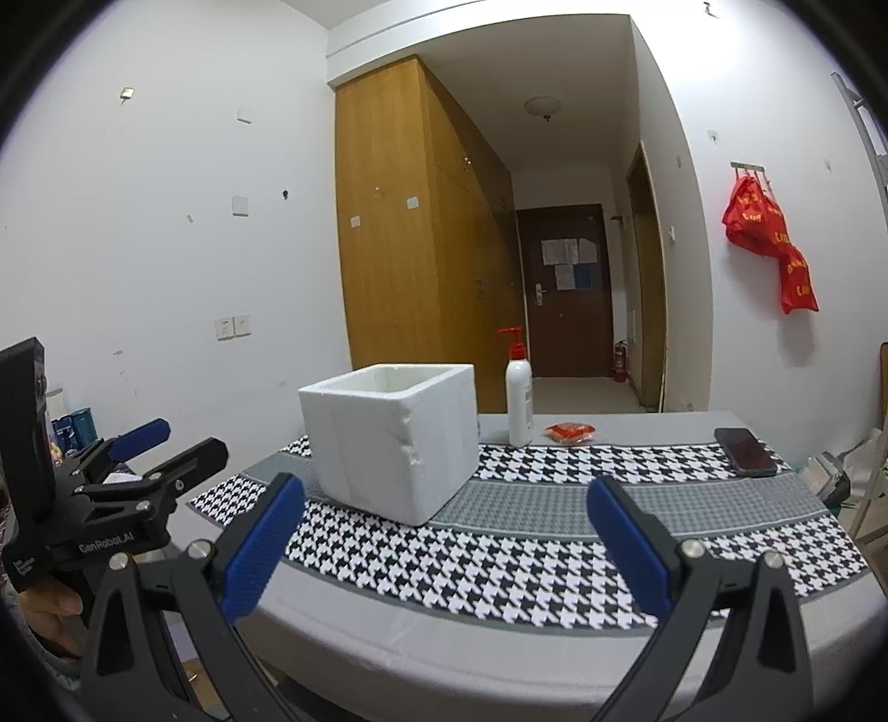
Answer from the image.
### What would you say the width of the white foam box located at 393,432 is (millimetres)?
232 millimetres.

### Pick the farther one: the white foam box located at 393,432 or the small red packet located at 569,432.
The small red packet.

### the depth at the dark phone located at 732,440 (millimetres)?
404 millimetres.

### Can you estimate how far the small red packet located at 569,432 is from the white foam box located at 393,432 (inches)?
13.0 inches.

